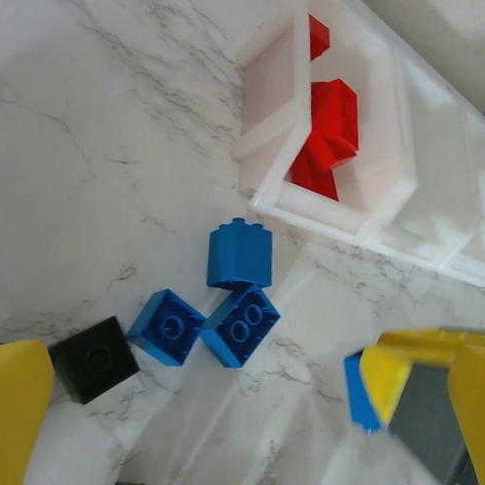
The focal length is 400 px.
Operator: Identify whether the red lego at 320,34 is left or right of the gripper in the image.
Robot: Right, that's it.
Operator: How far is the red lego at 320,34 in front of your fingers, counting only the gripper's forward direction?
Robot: Something like 28.0 cm.
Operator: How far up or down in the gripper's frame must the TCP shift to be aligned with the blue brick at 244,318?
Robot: Move the gripper 9.6 cm down.
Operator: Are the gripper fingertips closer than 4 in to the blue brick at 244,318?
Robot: nope
